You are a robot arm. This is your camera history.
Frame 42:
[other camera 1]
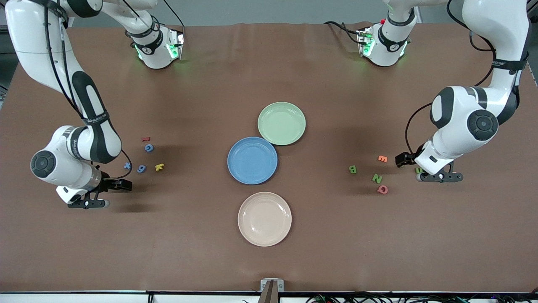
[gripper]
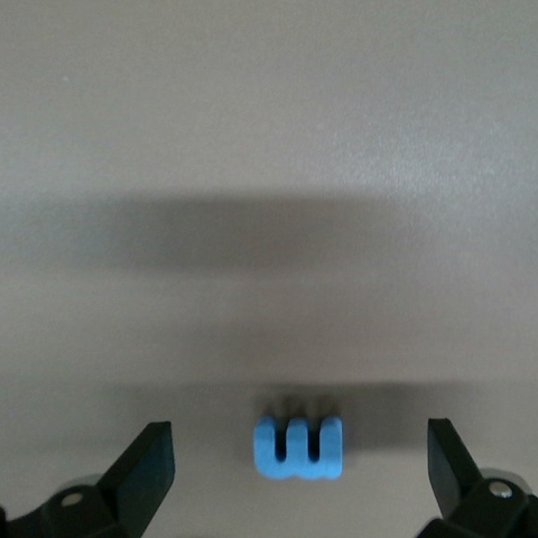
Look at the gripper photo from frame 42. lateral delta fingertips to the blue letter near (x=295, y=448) 0.3 centimeters left
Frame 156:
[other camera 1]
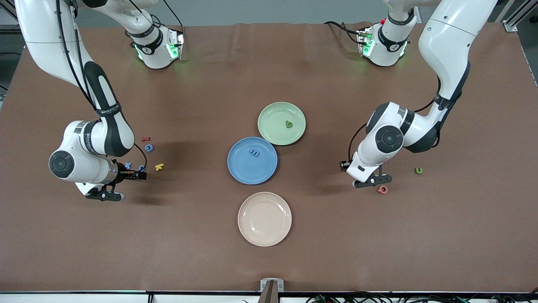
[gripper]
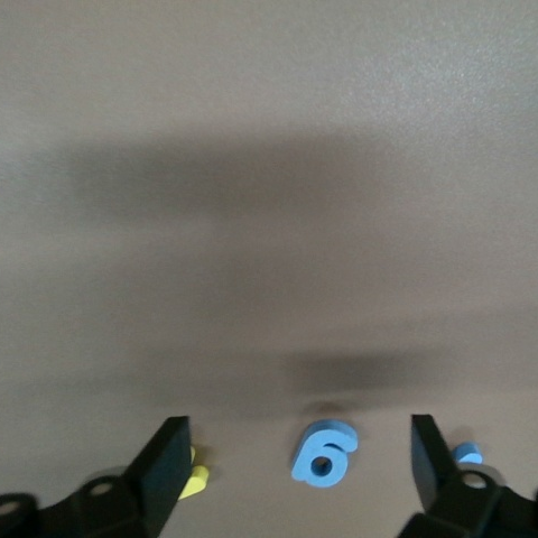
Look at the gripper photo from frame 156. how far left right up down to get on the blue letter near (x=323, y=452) 0.9 centimeters right, 2.7 centimeters down
